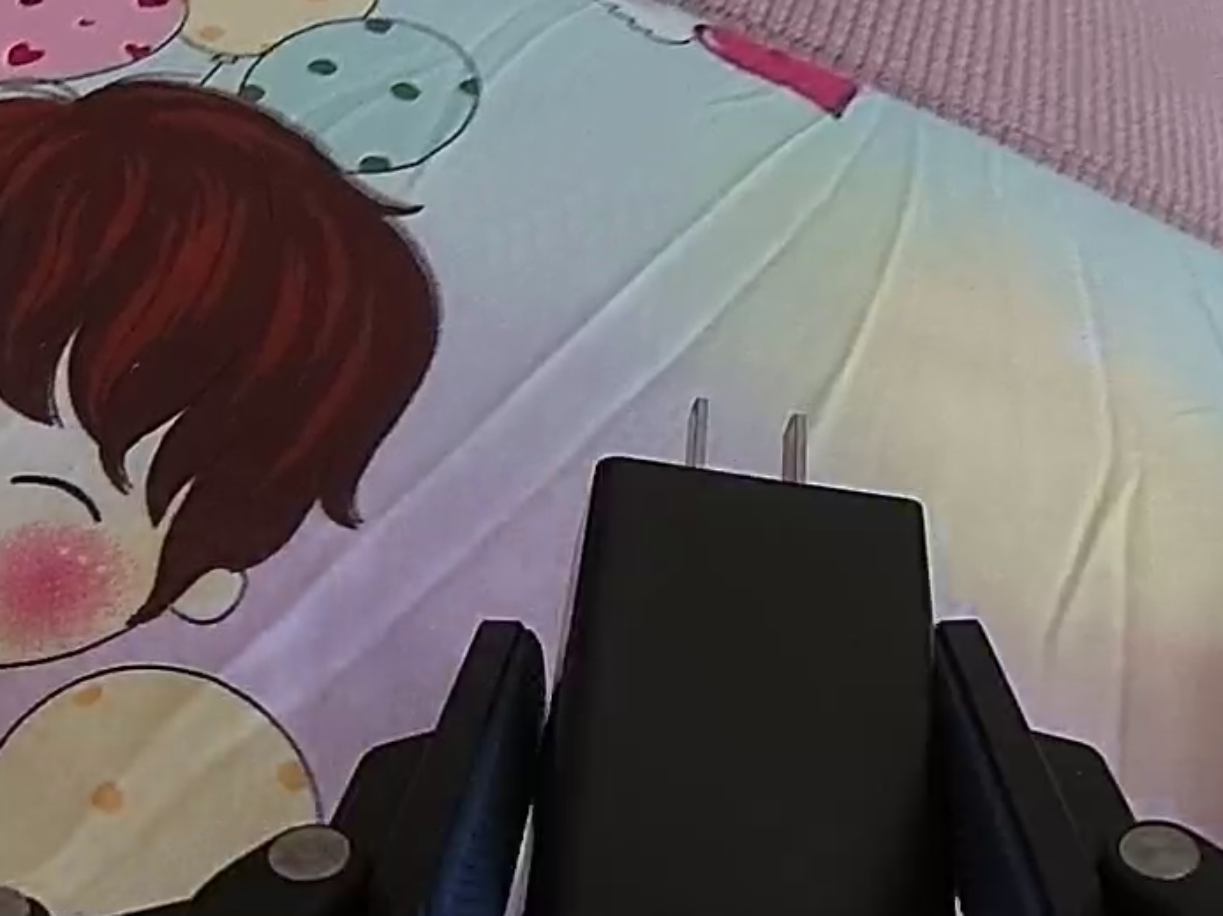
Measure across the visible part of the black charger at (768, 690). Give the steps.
Actual span ≈ 3.5 cm
Edges: (561, 670), (931, 706)
Apparent span = sqrt((931 - 561)^2 + (706 - 670)^2) = 372 px
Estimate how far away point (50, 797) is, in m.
0.139
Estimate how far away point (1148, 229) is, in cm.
32.0
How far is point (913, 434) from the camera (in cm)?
23.4
